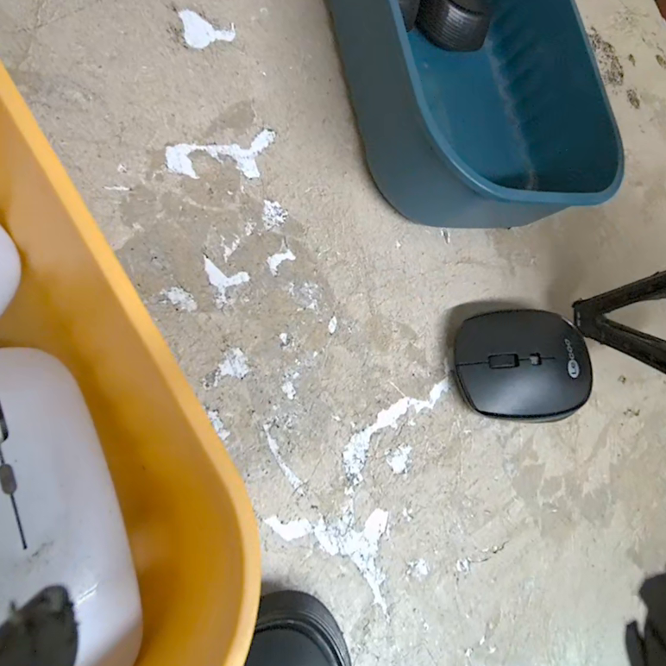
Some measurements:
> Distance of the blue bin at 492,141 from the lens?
Somewhere near 0.395m.
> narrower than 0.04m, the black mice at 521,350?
nope
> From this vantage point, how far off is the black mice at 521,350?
About 0.315m from the camera.
